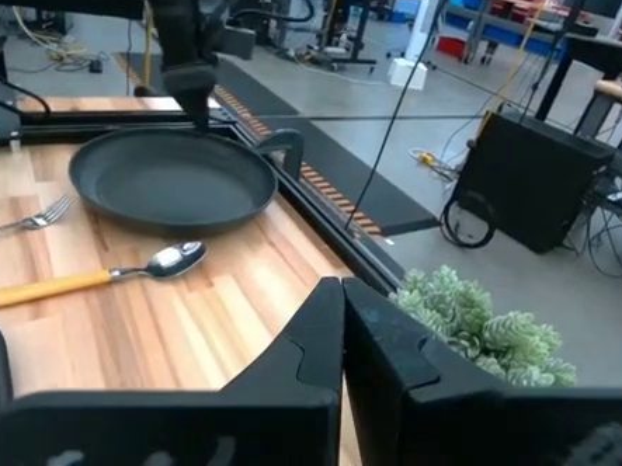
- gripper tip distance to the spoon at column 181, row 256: 37.2 cm
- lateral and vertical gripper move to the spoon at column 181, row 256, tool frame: left by 13.1 cm, down by 14.2 cm
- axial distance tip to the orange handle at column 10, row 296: 24.1 cm
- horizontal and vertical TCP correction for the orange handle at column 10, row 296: left by 26.0 cm, down by 14.4 cm
